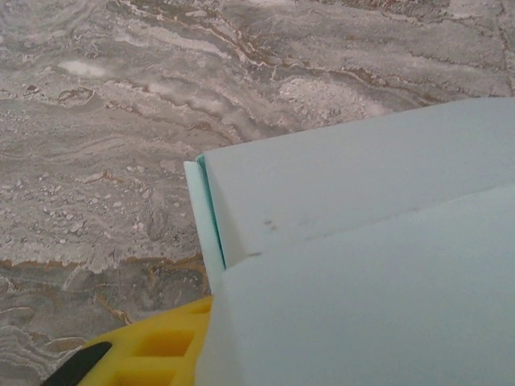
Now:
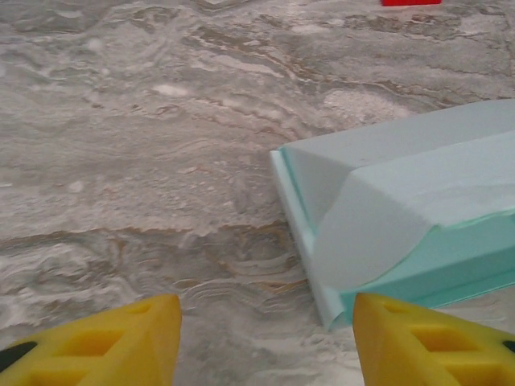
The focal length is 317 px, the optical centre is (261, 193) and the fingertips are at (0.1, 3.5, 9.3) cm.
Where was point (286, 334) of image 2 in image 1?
out of view
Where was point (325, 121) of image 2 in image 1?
[278, 116]
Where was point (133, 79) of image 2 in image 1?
[34, 51]
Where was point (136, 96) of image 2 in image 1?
[35, 74]
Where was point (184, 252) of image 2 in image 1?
[69, 296]
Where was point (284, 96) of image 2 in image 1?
[229, 82]
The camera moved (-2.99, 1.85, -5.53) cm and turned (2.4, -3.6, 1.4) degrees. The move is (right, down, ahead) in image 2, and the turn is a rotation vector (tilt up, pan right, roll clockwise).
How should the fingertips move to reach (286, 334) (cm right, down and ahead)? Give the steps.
Match in image 1: out of view, so can't triangulate
Depth ~ 17.9 cm
Right of the camera = (x - centre x) * depth / focal length = (286 - 261) * 17.9 / 317 = 1.4 cm
Down from the camera = (y - centre y) * depth / focal length = (334 - 193) * 17.9 / 317 = 8.0 cm
From the fingertips = (right, down, depth) - fingertips = (1.4, 8.0, 17.9) - (0.1, 3.5, 9.3) = (1.3, 4.5, 8.6) cm
Would the fingertips close on that exact spot? no
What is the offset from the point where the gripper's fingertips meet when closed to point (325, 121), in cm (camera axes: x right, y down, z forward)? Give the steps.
Match in image 1: (278, 116)
Lens distortion: small
With the camera's turn undone = (278, 116) rotated by (-2.4, 3.6, -1.4) degrees = (296, 129)
Parallax in x = 296 - 325 = -29 px
Pixels from centre = 296 - 261 = 35 px
Depth = (focal length * move right - pixels from centre * move ahead) / parallax = (317 * (-2.99) - 35 * (-5.53)) / (-29) = (-947.83 - (-193.55)) / (-29) = -754.28 / (-29) = 26.0 cm
Right of the camera = (x - centre x) * depth / focal length = (325 - 261) * 26.0 / 317 = 5.2 cm
Down from the camera = (y - centre y) * depth / focal length = (121 - 193) * 26.0 / 317 = -5.9 cm
From the fingertips = (right, down, depth) - fingertips = (5.2, -5.9, 26.0) - (0.1, 3.5, 9.3) = (5.1, -9.4, 16.7) cm
Would the fingertips close on that exact spot? no
